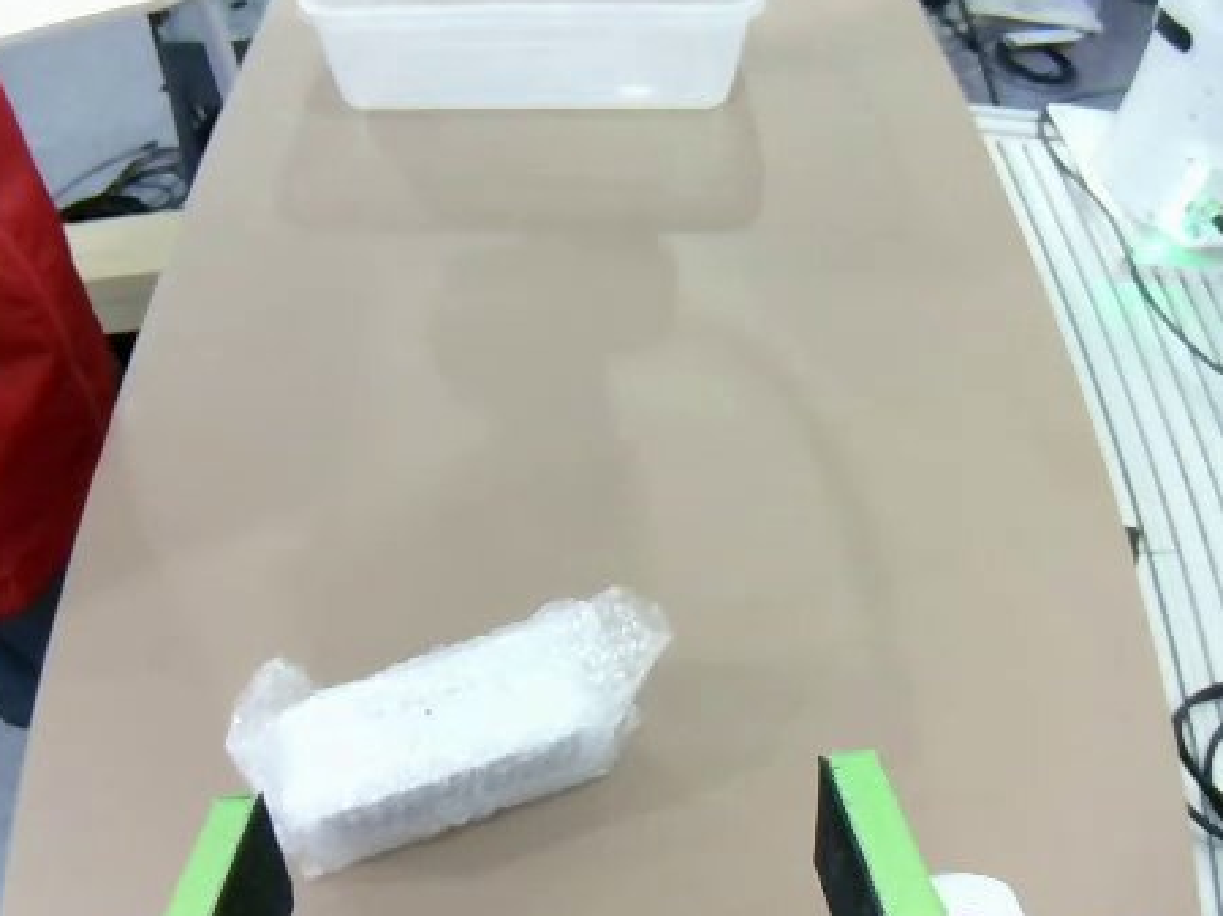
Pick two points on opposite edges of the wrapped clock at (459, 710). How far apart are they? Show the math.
Real size ≈ 17.7 cm
Opposite edges: (251, 785), (668, 636)
Apparent size = √((668 - 251)² + (785 - 636)²) = 443 px
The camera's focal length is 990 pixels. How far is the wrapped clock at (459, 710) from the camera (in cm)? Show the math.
Depth = focal length · real size / apparent size = 990 · 17.7 / 443 = 39.6 cm
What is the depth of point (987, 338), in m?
0.572
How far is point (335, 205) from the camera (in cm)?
65.1
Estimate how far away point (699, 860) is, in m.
0.425
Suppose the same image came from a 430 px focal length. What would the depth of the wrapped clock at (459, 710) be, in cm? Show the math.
Depth = focal length · real size / apparent size = 430 · 17.7 / 443 = 17.2 cm
